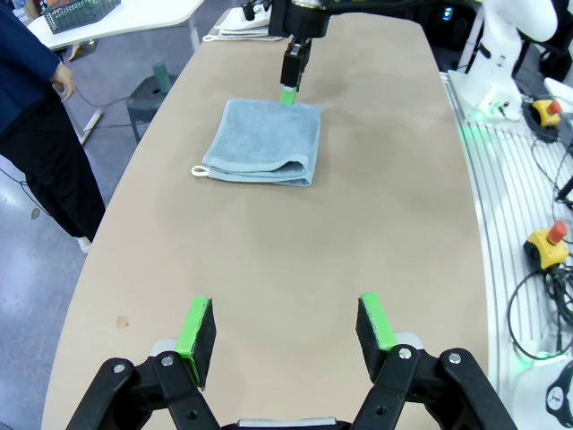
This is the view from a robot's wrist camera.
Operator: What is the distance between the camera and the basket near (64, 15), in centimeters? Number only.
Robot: 92.1
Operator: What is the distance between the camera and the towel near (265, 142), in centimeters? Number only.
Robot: 53.9
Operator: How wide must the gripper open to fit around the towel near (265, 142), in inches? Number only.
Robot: 7.0
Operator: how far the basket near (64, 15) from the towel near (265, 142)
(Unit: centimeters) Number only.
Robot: 120.0
